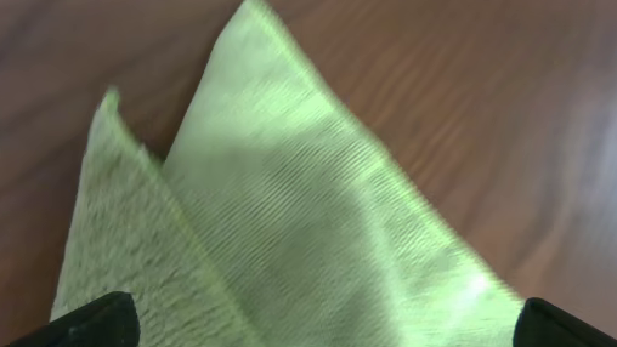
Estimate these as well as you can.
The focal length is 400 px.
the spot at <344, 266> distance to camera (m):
0.17
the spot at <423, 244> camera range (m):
0.18
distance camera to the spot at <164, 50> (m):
0.20
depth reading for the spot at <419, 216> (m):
0.18
